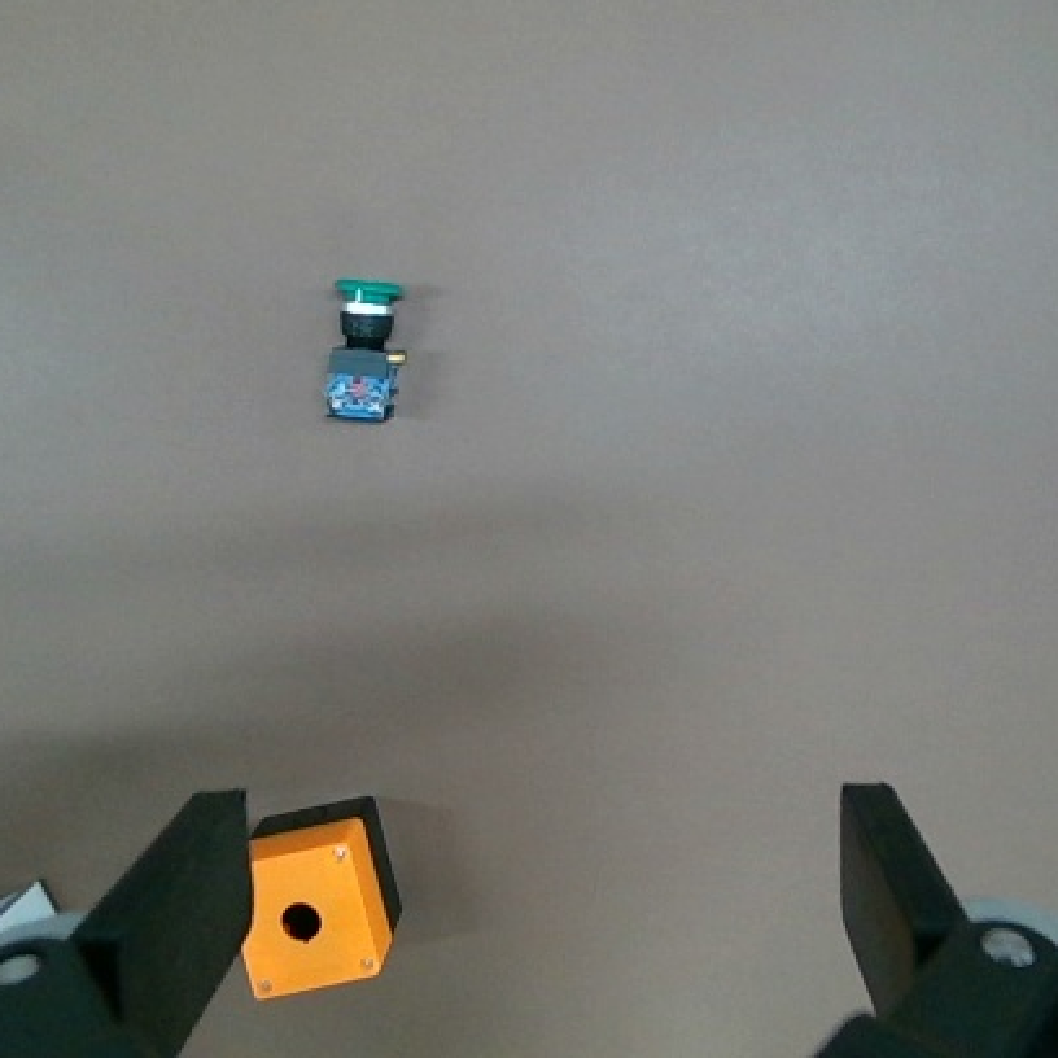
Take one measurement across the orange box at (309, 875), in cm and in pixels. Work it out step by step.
True span: about 9.8 cm
Opposite edges: (296, 812), (333, 984)
Span in pixels = sqrt((333 - 296)^2 + (984 - 812)^2) = 176 px
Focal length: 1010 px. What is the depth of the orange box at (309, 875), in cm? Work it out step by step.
Distance from the camera = focal length * true span / span in pixels = 1010 * 9.8 / 176 = 56.2 cm
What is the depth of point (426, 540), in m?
0.60
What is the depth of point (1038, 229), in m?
0.58
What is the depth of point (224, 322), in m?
0.59
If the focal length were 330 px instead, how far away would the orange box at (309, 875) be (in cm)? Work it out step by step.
Distance from the camera = focal length * true span / span in pixels = 330 * 9.8 / 176 = 18.4 cm
